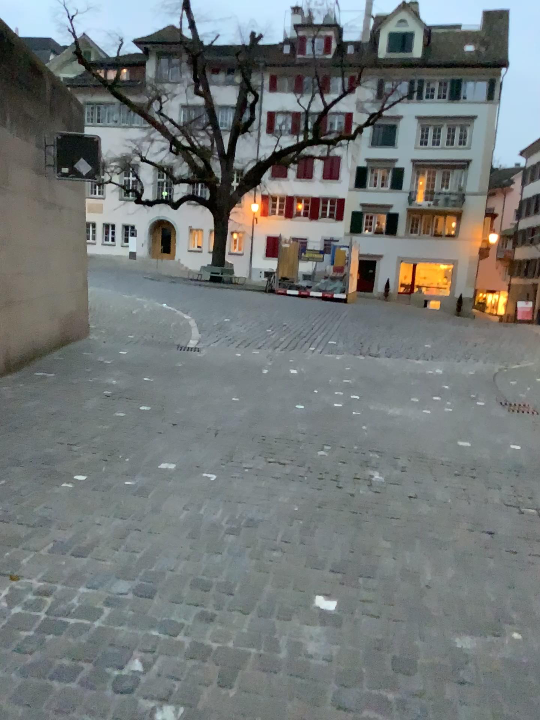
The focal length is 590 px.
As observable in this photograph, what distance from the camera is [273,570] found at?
2.67m

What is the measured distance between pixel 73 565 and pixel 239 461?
69.2 inches

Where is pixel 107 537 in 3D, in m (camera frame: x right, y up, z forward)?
(-0.77, -0.88, 2.81)

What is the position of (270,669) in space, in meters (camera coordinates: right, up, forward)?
(0.00, -1.08, 2.02)

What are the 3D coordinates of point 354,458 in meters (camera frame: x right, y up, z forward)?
(0.65, -0.81, 4.50)

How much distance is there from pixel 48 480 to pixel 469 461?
3.14 meters

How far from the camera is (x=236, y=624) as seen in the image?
225 cm

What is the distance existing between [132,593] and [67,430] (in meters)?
2.30

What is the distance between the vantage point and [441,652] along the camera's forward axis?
2.21 m

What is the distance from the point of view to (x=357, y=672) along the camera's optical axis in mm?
2051

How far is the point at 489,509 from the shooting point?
375cm

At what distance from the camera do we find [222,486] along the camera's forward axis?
3652 millimetres

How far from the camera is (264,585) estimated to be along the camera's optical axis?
254 centimetres

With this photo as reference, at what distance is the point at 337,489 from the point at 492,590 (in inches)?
49.4

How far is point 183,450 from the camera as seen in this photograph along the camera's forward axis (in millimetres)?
4250

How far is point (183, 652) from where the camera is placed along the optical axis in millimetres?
2051

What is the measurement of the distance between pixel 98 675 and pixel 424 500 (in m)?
2.43
